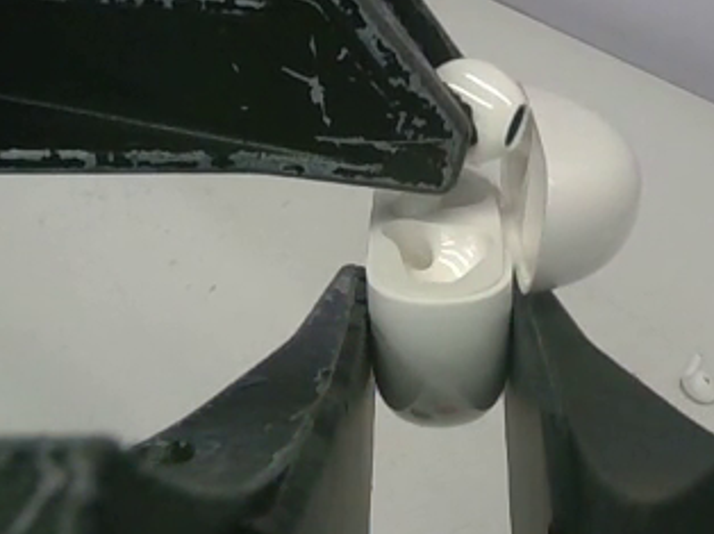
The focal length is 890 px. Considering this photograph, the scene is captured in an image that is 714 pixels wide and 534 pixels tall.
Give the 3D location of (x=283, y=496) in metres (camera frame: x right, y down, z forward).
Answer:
(-0.005, 0.016, 0.066)

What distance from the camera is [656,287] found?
0.505 metres

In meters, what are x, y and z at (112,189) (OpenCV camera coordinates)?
(-0.158, -0.051, 0.593)

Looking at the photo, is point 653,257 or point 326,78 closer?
point 326,78

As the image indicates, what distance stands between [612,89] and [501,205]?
61.5cm

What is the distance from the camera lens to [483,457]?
41.3 centimetres

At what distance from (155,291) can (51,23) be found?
40.9 cm

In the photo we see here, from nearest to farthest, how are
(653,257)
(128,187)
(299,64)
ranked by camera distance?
(299,64), (653,257), (128,187)

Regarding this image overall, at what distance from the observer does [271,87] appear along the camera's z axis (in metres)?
0.117

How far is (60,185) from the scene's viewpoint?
1.965 feet

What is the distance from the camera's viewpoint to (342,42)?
0.372 feet

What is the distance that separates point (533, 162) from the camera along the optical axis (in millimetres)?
121

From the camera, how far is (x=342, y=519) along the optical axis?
3.82 inches

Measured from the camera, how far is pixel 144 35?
0.369 feet

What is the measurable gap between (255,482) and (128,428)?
0.384 meters

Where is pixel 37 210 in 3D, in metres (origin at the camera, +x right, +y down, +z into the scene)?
(-0.199, -0.037, 0.576)

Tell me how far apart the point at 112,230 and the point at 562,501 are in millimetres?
511

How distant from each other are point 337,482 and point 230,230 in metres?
0.474

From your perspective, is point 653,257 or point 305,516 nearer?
point 305,516

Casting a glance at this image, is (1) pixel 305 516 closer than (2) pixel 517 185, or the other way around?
(1) pixel 305 516

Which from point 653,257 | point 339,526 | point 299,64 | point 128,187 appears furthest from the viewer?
point 128,187

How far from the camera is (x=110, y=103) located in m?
0.118

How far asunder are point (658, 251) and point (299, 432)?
0.488 meters
